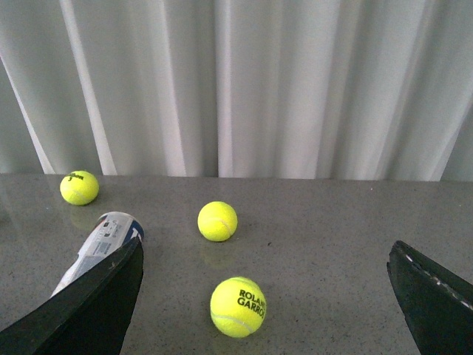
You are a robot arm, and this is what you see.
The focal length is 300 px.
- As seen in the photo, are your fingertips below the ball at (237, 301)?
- No.
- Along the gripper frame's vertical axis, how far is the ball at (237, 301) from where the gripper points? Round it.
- Shift 22 cm down.
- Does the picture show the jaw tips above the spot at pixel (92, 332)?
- Yes.
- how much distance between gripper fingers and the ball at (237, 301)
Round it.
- Estimated at 26 cm.
